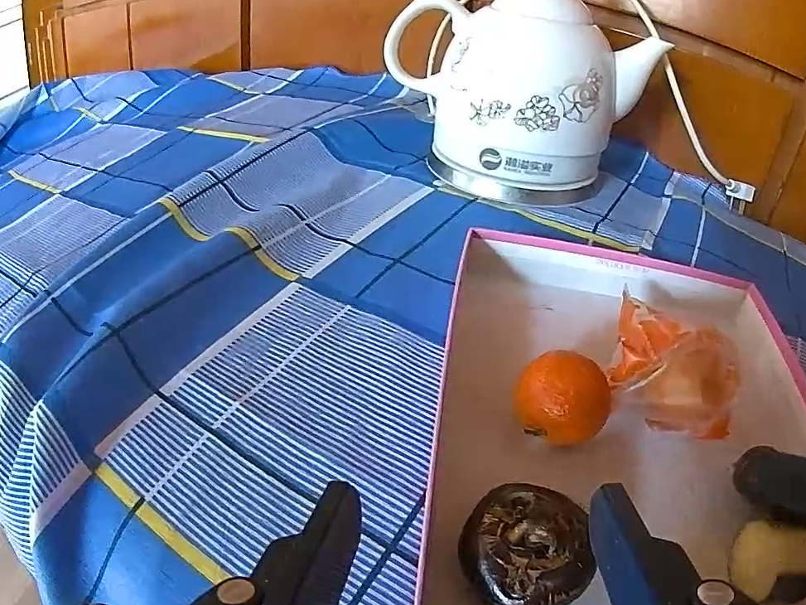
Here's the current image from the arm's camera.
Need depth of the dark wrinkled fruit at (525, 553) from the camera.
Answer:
approximately 152 mm
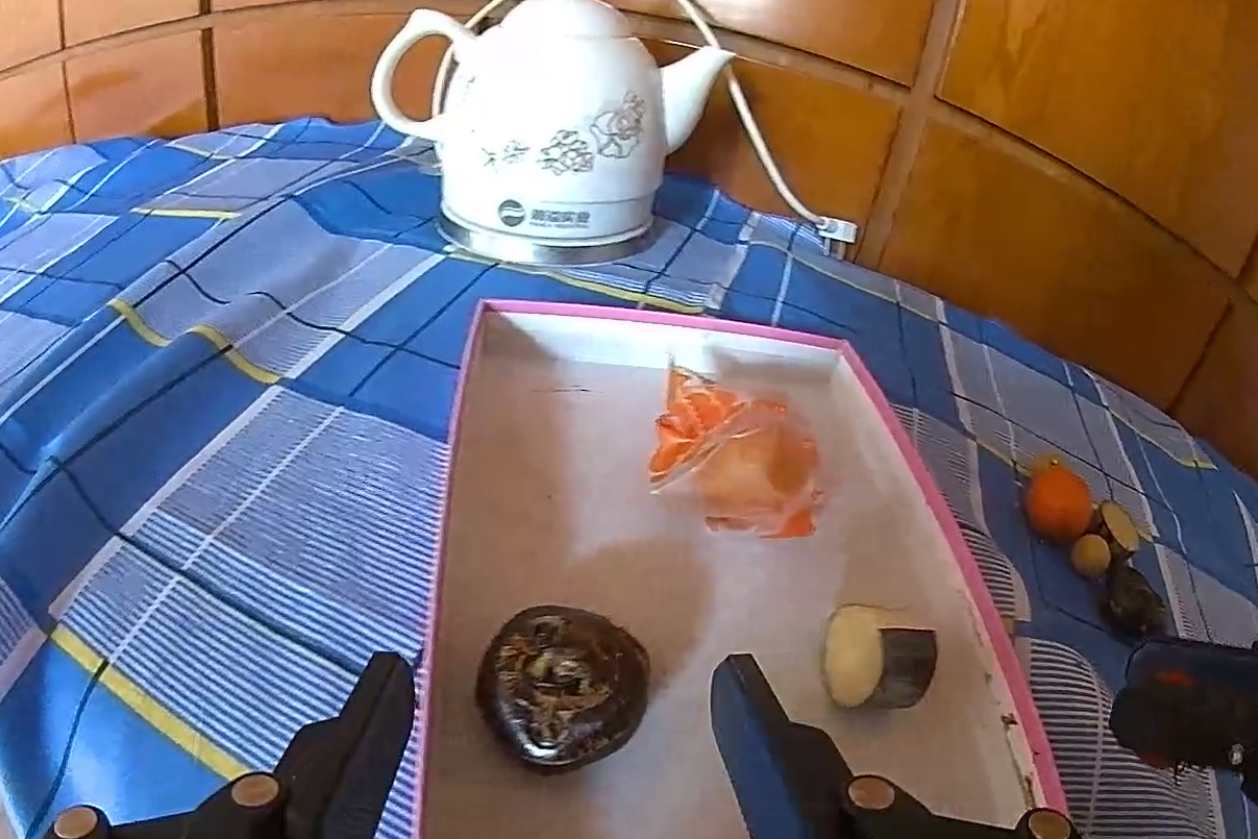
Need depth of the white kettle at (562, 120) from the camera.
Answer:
approximately 323 mm
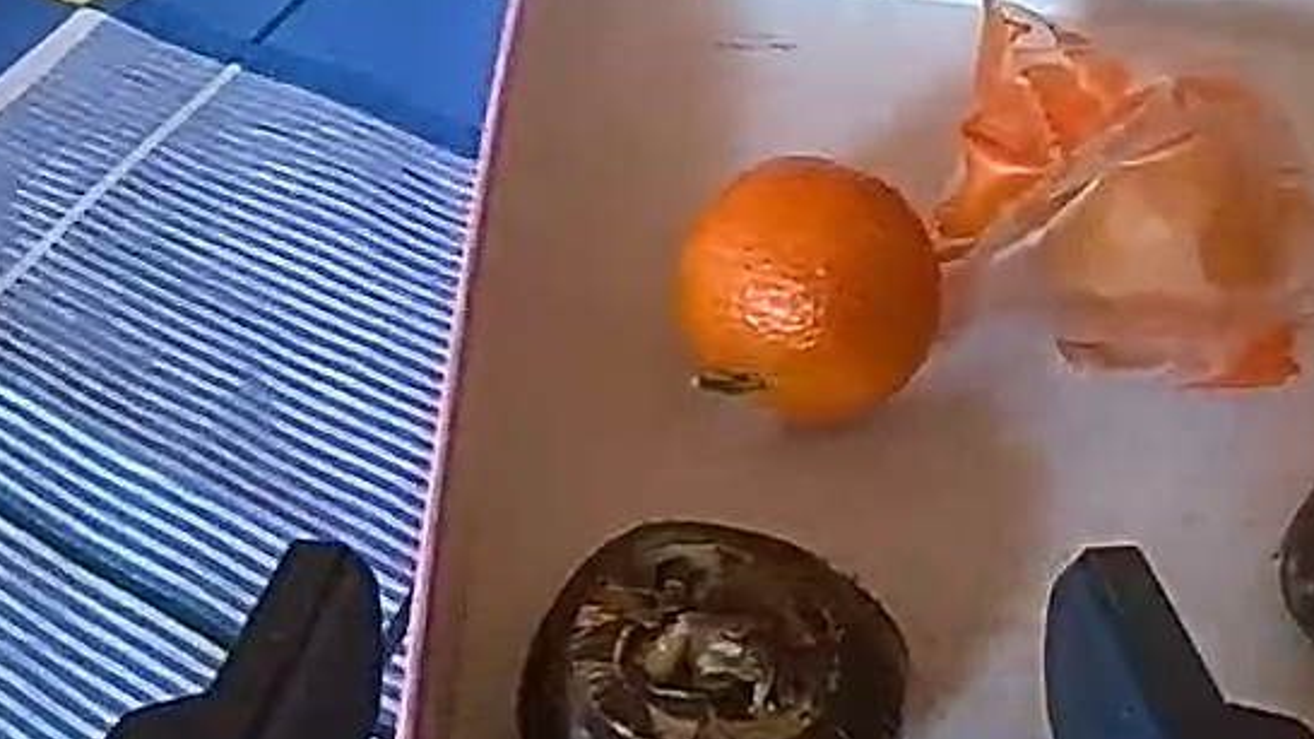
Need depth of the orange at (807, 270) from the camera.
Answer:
approximately 207 mm
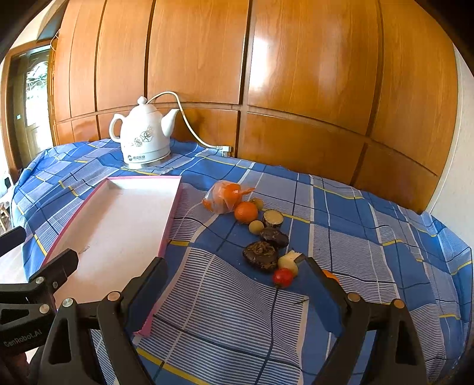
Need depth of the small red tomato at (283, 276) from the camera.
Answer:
approximately 206 mm
